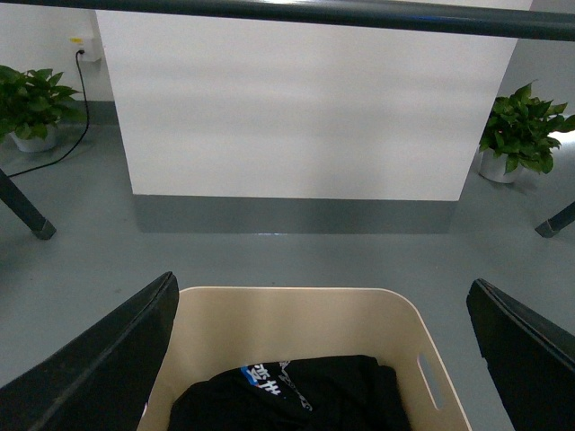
So how far is the hamper near 296,327 from point 117,102? In inches, please. Answer in a sentence. -> A straight line from the hamper near 296,327 to point 117,102 would be 25.0 in long.
Taking point 534,371 as the reference, how far behind it is the hamper near 296,327 in depth? In inches, please. Answer in a sentence. -> The hamper near 296,327 is more remote from the camera than point 534,371 by 19.3 in.
Tell me the distance between the camera and point 312,15. In inches, please. Answer in a sentence. -> The depth of point 312,15 is 13.1 in.
Is it the case that point 255,402 is closer to the camera than point 531,325? -> No.
Can you tell how far point 117,102 is from the camera? In inches, please. Answer in a sentence. -> The depth of point 117,102 is 31.6 in.
